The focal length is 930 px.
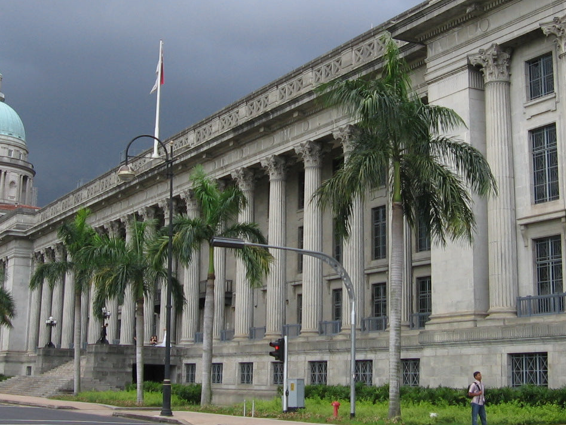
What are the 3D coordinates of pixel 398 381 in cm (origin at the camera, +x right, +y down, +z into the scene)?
(345, 504, 2785)

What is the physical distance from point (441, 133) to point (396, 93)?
30.5 feet

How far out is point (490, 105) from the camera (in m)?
34.9

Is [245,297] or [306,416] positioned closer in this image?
[306,416]

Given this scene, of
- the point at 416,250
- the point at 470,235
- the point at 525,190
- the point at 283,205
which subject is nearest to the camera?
the point at 470,235

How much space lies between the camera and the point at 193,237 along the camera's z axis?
41.1 meters

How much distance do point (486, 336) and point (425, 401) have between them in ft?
10.4

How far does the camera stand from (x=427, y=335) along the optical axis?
3590cm

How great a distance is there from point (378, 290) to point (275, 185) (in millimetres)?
9617

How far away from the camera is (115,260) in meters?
49.6

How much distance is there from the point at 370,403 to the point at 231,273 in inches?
960

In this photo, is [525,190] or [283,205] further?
[283,205]

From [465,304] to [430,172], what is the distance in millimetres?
8234

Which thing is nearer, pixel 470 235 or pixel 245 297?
pixel 470 235

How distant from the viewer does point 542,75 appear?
112 ft

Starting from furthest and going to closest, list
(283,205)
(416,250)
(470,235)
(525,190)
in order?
(283,205)
(416,250)
(525,190)
(470,235)

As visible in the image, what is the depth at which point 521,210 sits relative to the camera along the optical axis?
33.8 meters

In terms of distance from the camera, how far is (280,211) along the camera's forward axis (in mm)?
50953

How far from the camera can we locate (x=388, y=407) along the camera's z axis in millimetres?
33543

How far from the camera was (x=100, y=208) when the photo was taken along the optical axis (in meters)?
77.0

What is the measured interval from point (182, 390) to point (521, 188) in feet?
70.5

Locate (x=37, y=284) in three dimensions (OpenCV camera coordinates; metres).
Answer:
(-15.89, 4.61, 60.77)

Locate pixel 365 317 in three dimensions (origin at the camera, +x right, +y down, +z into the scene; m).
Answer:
(3.99, 5.04, 44.95)
